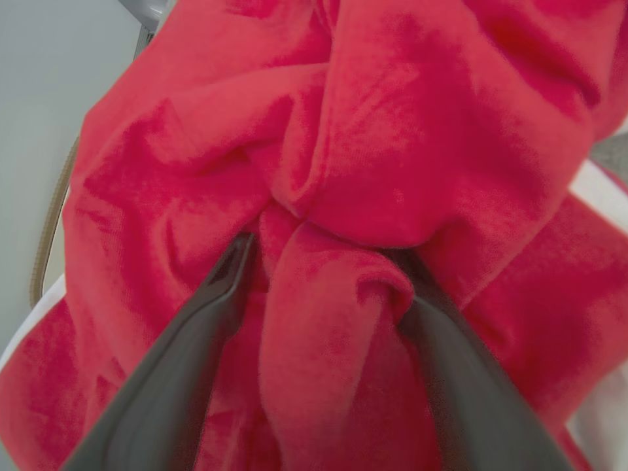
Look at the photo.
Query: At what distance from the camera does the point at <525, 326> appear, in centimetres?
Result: 7.7 cm
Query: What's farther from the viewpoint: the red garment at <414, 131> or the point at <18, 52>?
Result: The point at <18, 52>
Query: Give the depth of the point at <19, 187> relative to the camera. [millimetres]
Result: 374 mm
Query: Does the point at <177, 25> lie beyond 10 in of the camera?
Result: No
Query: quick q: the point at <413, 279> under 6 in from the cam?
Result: Yes
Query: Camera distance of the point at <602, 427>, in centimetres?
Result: 7.5 cm
